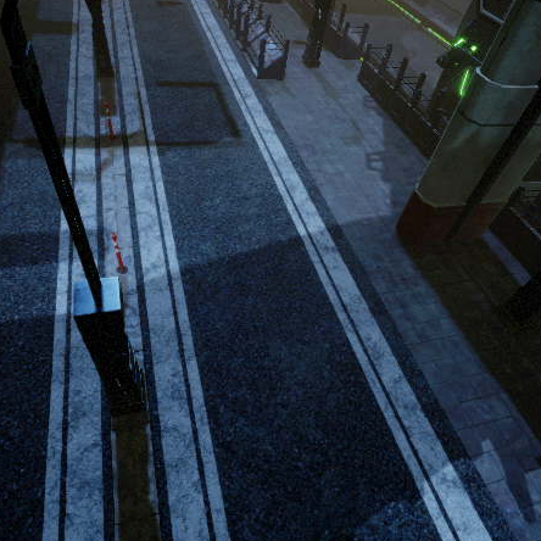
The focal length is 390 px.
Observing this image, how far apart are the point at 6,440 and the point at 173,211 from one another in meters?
5.43

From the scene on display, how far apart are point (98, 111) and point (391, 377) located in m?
10.6

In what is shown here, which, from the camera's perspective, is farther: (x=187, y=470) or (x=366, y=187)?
(x=366, y=187)

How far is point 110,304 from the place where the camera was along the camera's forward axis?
4.07 meters

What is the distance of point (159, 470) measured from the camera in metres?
5.29

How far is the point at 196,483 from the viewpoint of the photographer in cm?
523

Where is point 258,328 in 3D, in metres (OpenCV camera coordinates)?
(-0.22, 1.09, 7.12)

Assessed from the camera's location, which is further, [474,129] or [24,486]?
[474,129]

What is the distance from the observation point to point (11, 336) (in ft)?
20.8

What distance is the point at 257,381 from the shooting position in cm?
639

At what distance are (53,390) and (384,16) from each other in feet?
93.7

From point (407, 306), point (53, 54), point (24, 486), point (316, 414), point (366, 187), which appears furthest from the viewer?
point (53, 54)

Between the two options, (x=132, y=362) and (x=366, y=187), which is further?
(x=366, y=187)

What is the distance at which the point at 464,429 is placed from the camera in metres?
6.31

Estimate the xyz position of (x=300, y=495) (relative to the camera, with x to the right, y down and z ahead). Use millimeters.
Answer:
(418, 3178, 5304)

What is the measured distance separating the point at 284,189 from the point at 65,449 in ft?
24.1

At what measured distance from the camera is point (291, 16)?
19545 millimetres

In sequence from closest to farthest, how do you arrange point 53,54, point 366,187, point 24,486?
point 24,486, point 366,187, point 53,54

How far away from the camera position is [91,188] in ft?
30.0

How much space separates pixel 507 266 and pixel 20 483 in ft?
33.7

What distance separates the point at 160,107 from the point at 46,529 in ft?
35.9

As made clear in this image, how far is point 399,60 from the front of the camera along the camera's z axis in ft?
68.0

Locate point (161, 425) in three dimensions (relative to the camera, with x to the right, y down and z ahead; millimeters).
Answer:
(-1645, 2355, 5718)
